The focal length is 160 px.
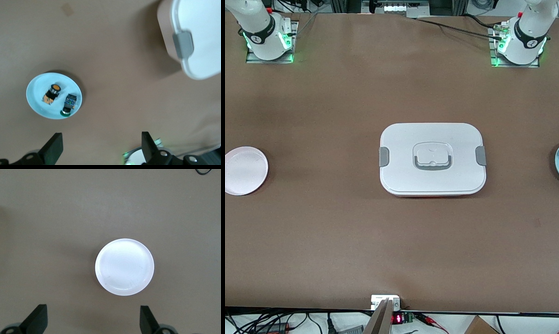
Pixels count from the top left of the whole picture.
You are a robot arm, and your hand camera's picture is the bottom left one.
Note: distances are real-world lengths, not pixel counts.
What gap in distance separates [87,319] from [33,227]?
14.03 inches

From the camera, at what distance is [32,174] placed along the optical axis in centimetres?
47.5

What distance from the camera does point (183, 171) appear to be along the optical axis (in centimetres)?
47.7

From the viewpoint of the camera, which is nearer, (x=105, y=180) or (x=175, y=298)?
(x=105, y=180)

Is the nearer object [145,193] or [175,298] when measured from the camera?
[145,193]

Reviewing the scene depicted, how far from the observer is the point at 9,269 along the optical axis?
0.517 m

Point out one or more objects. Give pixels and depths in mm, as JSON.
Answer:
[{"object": "pink plate", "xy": [124, 266], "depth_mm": 513}]

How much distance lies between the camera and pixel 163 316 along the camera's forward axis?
543mm

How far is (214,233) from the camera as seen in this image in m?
0.504

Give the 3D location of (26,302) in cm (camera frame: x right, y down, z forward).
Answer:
(-28.8, 17.8, 53.4)

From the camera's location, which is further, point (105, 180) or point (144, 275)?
point (144, 275)

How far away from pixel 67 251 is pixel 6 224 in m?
0.215

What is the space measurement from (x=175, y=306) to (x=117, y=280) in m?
0.217

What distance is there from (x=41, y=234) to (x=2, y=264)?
0.565 ft

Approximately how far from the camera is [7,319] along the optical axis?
54.3cm

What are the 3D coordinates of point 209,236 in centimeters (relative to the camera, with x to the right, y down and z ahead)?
(31.2, -4.8, 50.5)

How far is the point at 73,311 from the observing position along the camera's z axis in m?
0.539

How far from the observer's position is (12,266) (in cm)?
51.5
